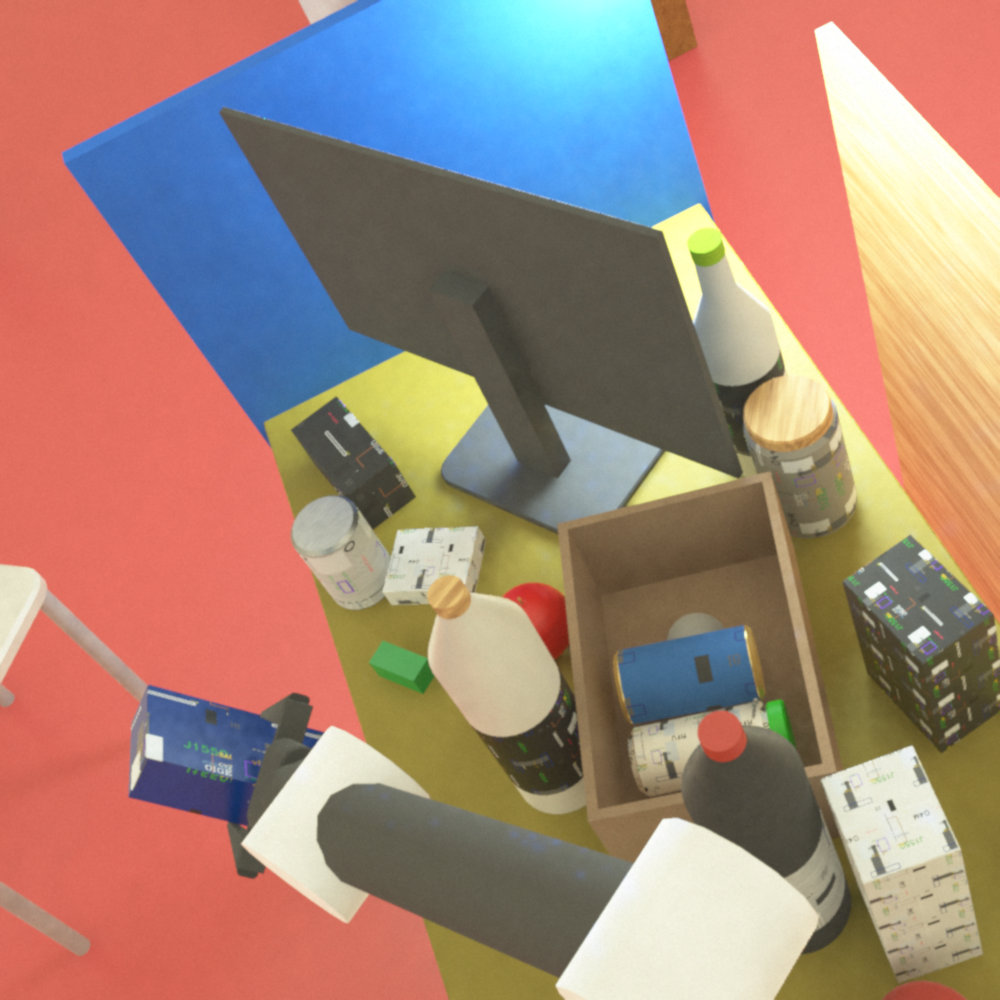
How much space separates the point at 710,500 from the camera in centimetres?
135.7

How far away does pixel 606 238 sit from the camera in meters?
1.18

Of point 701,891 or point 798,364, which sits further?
point 798,364

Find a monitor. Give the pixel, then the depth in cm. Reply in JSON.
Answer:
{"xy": [509, 315], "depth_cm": 138.9}

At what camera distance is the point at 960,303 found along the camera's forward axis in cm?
161.7

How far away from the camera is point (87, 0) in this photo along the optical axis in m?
4.06

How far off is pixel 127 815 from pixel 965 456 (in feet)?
4.71

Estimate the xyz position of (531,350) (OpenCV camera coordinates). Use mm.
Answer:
(30, -142, 1420)

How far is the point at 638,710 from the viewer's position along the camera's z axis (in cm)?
129.4

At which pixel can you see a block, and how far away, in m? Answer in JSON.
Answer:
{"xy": [402, 667], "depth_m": 1.464}

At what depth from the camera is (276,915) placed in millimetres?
2251

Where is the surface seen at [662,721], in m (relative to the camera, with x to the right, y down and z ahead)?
(0.148, 0.202, 1.366)

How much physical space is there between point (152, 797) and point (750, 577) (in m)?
0.60

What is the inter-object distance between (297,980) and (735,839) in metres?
1.32

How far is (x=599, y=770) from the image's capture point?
1.25 metres

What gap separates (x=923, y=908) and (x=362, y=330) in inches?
34.23

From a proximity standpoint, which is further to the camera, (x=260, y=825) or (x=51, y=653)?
(x=51, y=653)

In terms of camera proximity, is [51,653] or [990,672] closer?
[990,672]

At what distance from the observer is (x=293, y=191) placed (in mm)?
1460
